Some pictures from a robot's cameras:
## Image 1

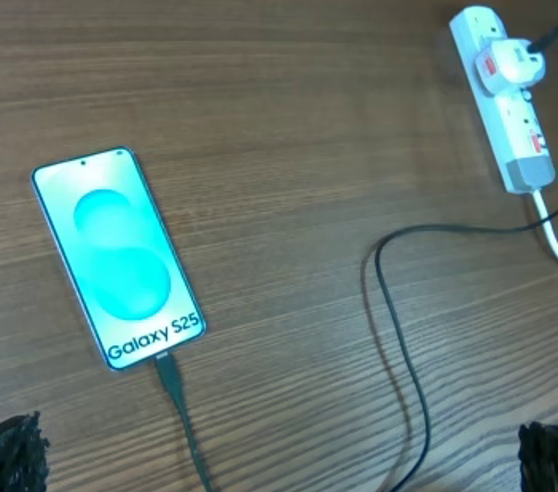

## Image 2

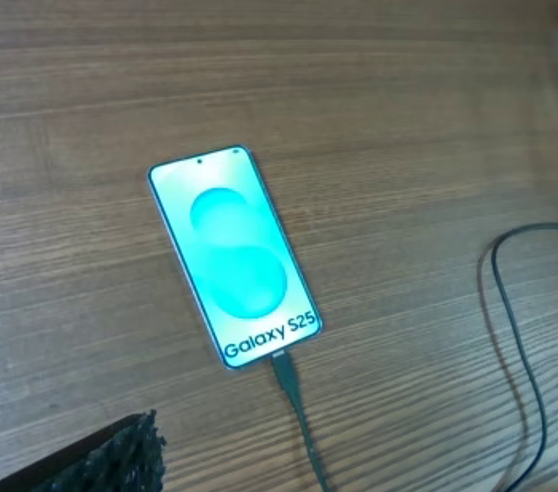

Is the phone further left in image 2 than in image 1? no
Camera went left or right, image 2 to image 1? right
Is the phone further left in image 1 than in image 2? yes
